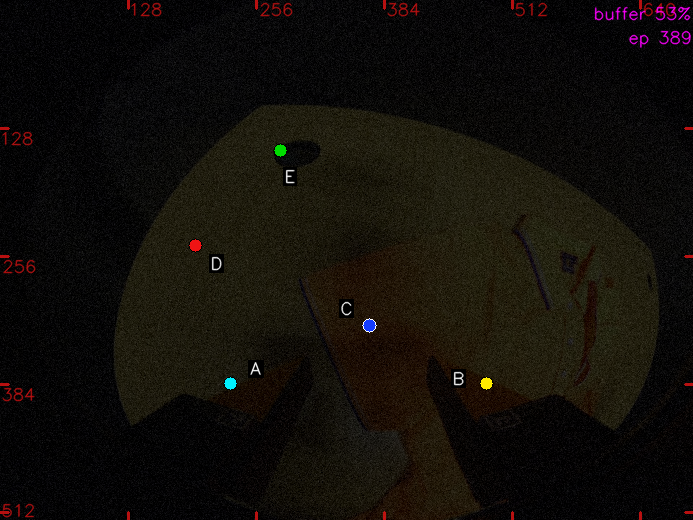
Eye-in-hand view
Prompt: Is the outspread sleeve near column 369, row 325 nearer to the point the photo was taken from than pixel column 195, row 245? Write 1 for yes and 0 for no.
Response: 1

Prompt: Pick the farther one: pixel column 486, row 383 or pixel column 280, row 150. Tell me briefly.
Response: That's pixel column 280, row 150.

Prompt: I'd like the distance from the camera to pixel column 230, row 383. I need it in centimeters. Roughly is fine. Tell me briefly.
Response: 15 centimeters or so.

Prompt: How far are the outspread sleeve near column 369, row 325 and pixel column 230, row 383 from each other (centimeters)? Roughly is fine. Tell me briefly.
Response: About 14 centimeters.

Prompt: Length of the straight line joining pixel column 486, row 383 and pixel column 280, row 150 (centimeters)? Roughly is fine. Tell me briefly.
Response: I get 32 centimeters.

